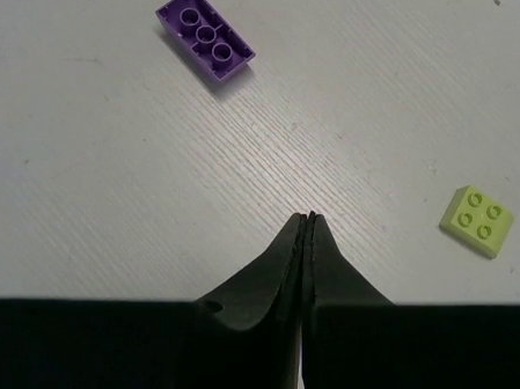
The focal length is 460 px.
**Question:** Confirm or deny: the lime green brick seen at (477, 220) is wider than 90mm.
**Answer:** no

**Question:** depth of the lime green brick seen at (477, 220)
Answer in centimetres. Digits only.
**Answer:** 31.2

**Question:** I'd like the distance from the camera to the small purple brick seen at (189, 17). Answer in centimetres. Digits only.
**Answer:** 30.8

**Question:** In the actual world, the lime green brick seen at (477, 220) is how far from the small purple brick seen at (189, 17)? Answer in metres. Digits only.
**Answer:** 0.241

